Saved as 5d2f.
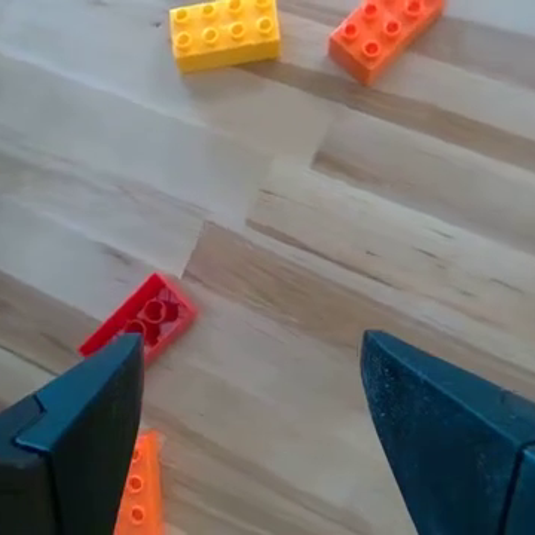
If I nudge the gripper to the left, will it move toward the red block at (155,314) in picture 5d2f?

yes

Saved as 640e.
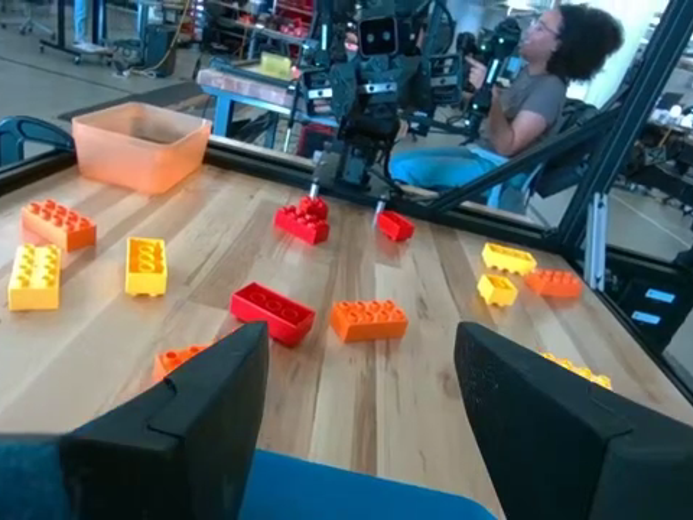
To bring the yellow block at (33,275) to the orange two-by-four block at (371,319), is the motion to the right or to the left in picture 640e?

right

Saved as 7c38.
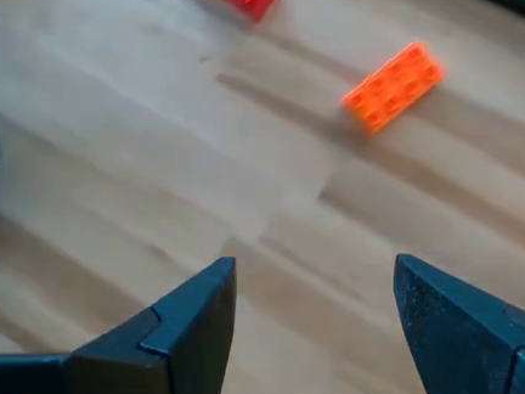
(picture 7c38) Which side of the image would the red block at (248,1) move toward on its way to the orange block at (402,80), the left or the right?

right

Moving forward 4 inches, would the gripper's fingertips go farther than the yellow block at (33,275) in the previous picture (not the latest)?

no

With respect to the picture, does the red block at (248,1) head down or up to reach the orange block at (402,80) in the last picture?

down

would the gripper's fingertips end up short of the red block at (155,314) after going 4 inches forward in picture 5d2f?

yes

